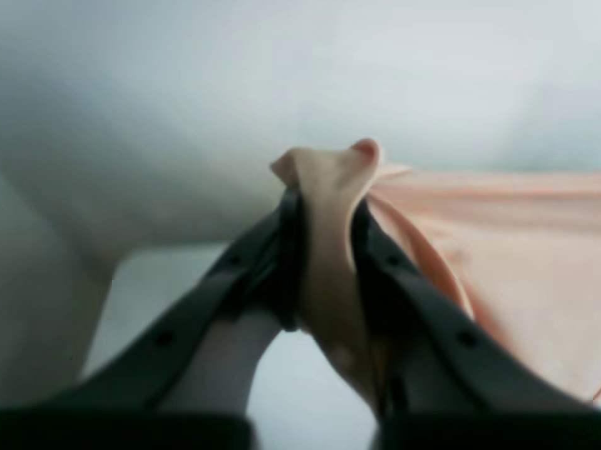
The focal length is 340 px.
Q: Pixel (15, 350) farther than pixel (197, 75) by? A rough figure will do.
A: Roughly 104 millimetres
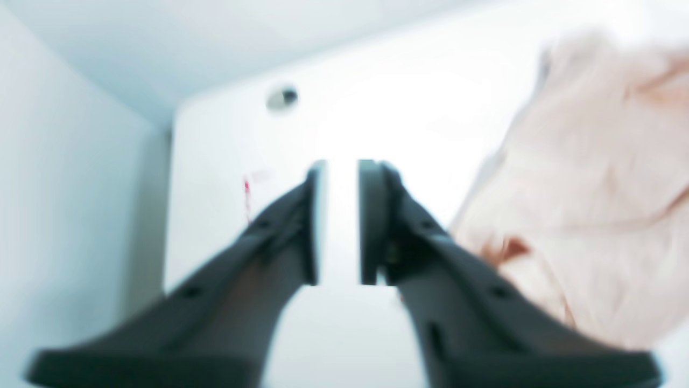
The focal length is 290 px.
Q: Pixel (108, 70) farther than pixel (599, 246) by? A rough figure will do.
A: Roughly 262 millimetres
